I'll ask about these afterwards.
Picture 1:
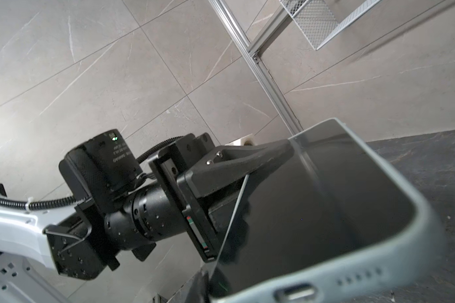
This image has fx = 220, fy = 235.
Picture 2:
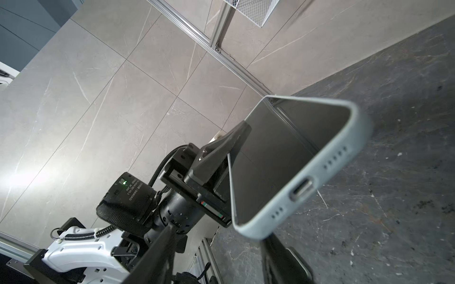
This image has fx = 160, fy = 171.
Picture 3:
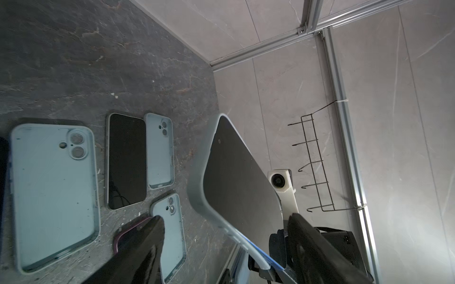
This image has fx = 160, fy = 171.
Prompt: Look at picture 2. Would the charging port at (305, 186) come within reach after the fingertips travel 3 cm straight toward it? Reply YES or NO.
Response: NO

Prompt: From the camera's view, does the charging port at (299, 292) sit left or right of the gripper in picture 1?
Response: right

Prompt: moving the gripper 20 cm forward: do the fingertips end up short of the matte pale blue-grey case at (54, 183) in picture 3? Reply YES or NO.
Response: NO

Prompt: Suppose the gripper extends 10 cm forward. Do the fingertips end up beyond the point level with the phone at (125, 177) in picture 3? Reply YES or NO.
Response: NO

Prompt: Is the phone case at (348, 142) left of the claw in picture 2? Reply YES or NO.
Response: NO

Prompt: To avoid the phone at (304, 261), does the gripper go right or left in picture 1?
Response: left

